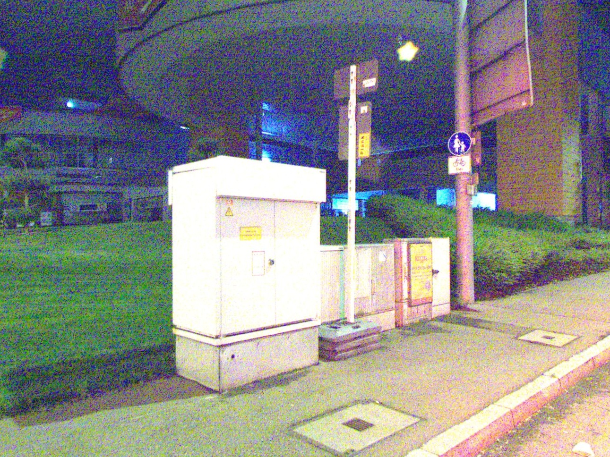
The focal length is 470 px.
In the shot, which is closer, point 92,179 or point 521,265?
point 521,265

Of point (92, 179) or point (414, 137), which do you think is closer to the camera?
point (92, 179)

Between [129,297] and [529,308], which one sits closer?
[129,297]

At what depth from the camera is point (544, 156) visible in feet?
83.5

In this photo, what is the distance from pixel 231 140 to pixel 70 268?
39.4 metres

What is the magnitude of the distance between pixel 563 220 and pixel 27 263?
23001mm

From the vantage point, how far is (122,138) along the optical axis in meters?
49.2

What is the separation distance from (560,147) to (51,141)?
52.7m

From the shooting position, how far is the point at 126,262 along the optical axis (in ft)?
26.3

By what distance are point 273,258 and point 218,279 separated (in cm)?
60

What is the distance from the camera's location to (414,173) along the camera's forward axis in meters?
46.7

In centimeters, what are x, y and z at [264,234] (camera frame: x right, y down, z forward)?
(-37, 6, 423)

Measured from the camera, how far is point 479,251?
31.1 feet

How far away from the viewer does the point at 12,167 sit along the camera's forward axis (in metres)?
11.9

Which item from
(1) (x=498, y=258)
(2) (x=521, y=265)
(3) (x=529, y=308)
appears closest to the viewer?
(3) (x=529, y=308)

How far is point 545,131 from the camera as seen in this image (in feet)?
83.5

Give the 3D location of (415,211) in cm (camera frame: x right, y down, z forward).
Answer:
(309, -47, 1351)

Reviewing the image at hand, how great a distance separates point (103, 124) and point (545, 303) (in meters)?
48.5

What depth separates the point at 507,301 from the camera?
8.62 meters

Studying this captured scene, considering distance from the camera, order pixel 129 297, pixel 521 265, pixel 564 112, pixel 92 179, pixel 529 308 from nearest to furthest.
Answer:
1. pixel 129 297
2. pixel 529 308
3. pixel 521 265
4. pixel 564 112
5. pixel 92 179

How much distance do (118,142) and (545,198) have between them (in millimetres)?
47502

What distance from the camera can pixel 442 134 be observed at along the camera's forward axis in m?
51.9

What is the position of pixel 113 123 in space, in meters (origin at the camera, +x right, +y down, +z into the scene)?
(-20.48, -10.76, 48.52)
